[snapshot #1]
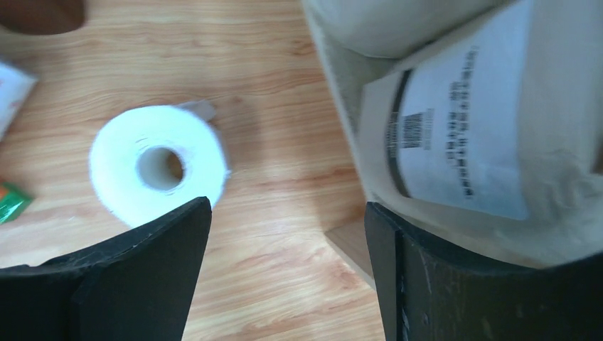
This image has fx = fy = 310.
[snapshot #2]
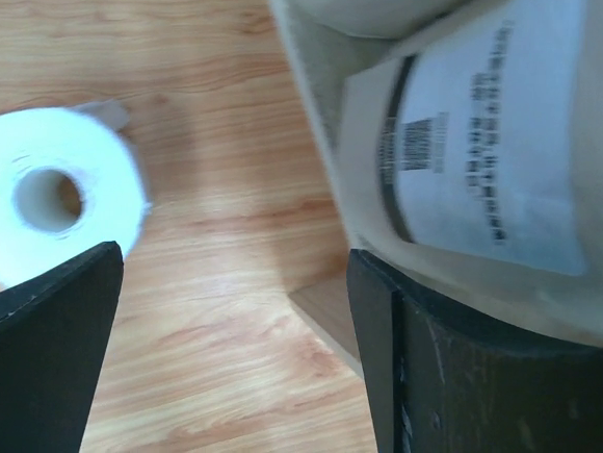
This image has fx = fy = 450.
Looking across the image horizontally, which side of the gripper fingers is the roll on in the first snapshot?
Left

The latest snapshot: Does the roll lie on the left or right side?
Left

